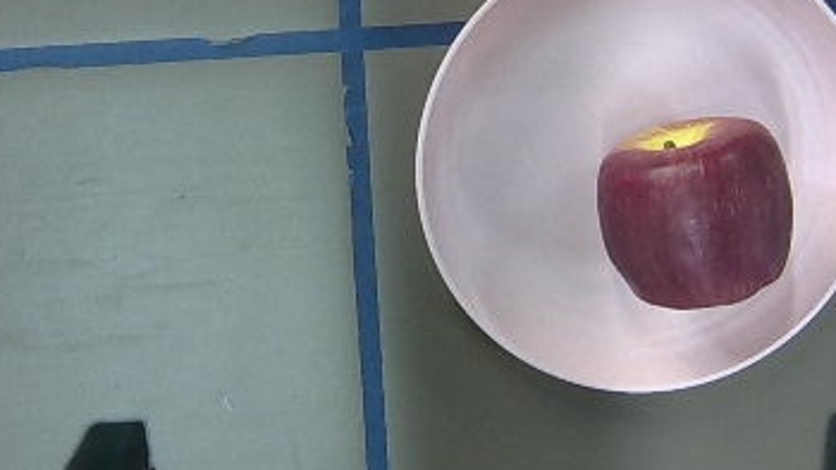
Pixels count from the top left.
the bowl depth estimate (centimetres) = 48
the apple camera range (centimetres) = 42
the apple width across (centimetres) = 7
